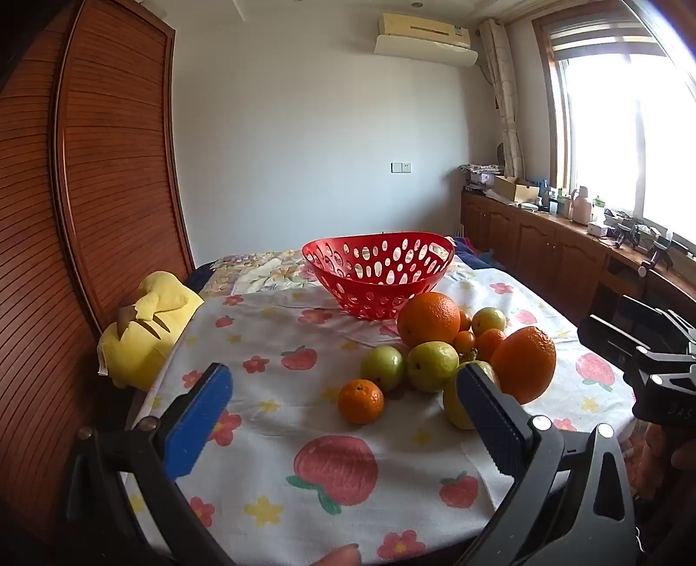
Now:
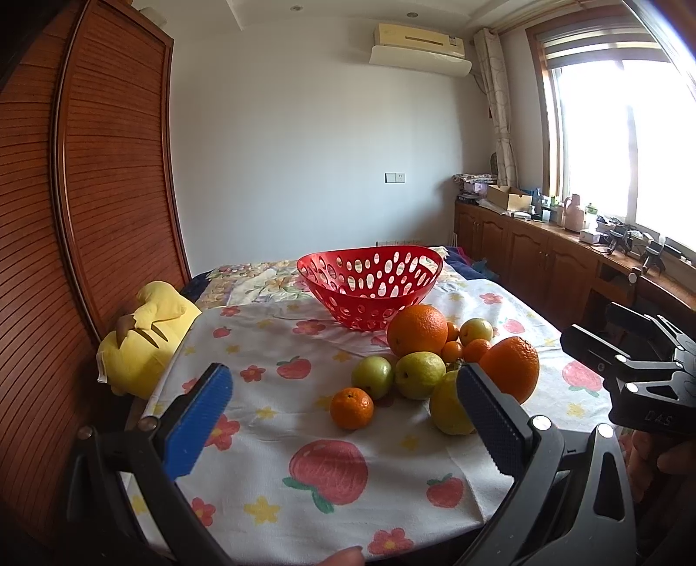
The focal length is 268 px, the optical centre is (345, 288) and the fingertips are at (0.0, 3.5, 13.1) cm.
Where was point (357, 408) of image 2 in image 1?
[366, 401]
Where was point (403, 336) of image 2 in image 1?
[414, 325]
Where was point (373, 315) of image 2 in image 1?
[382, 303]
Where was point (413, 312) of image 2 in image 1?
[424, 300]
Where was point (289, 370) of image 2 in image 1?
[295, 360]
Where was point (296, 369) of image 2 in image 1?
[301, 359]
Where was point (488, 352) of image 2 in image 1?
[503, 342]
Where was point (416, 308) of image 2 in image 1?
[427, 296]
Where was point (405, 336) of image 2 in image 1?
[416, 325]
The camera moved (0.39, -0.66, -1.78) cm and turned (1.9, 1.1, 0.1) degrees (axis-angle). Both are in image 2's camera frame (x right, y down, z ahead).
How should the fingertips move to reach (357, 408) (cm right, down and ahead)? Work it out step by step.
Same point in image 1: (366, 401)
Lens distortion: small
With the camera's turn undone = (366, 401) rotated by (-1.9, -1.1, -0.1) degrees = (361, 411)
Disparity in x = 361 - 357 = 4 px, too small to triangulate
Depth ≈ 25.0 cm
Right of the camera ≈ 1.2 cm
Down from the camera ≈ 12.0 cm
Offset = (right, down, depth) - fingertips = (1.2, 12.0, 25.0) - (0.0, 3.5, 13.1) = (1.2, 8.5, 11.9) cm
Between the fingers? no
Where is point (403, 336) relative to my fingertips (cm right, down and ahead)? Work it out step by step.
Same point in image 1: (414, 325)
Lens distortion: small
With the camera's turn undone = (414, 325) rotated by (-1.9, -1.1, -0.1) degrees = (409, 334)
Disparity in x = 409 - 403 = 6 px, too small to triangulate
Depth ≈ 31.9 cm
Right of the camera ≈ 7.0 cm
Down from the camera ≈ 5.9 cm
Offset = (right, down, depth) - fingertips = (7.0, 5.9, 31.9) - (0.0, 3.5, 13.1) = (7.0, 2.4, 18.8) cm
Between the fingers? no
